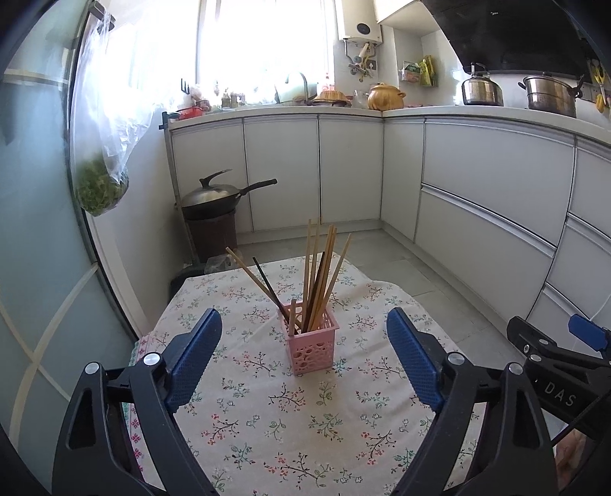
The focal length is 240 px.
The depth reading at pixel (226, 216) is 101.9 centimeters.
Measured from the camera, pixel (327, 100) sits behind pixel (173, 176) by 45.5 centimeters.
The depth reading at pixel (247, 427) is 25.6 centimeters.
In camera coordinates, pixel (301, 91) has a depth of 136.5 centimeters.
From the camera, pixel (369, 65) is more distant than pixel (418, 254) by 26.4 centimeters.
